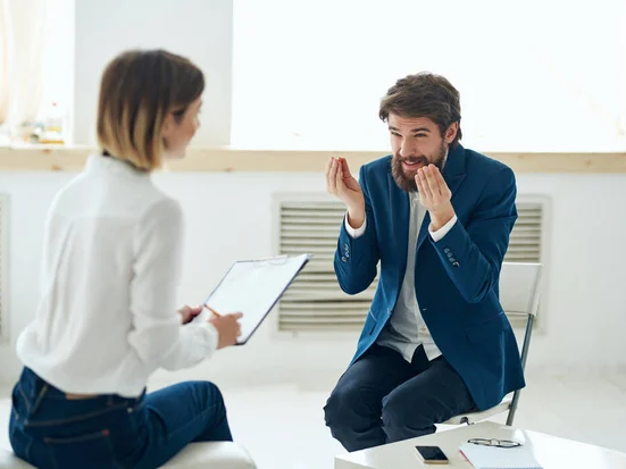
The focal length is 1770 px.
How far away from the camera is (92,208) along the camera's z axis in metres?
2.78

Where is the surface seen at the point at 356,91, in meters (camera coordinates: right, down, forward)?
(0.17, -0.57, 7.12)

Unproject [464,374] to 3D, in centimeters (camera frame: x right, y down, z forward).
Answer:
(35, 32, 409)

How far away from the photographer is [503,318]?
4.25 m

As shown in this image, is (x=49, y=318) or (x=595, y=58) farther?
(x=595, y=58)

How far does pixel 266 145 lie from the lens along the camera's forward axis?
6.85m

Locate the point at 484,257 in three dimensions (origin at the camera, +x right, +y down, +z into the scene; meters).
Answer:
(0.40, 0.05, 4.11)

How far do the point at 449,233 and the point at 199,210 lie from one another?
2.84 meters

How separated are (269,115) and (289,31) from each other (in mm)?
341

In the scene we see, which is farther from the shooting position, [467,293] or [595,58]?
[595,58]

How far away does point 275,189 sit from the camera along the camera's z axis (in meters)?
6.76

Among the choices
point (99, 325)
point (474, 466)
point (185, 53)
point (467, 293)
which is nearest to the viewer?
point (99, 325)

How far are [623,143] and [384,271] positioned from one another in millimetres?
3268

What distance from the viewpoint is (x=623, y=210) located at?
23.3 feet

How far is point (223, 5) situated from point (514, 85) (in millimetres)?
1413

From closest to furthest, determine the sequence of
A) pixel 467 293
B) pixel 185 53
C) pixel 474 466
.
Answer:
pixel 474 466
pixel 467 293
pixel 185 53

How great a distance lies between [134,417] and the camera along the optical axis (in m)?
2.88

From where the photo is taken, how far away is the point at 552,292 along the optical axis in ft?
23.4

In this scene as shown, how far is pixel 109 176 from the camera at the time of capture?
2.83m

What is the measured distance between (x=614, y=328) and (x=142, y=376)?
4634mm

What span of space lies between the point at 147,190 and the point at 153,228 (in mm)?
95

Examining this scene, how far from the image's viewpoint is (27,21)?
649 cm

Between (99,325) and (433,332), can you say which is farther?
(433,332)
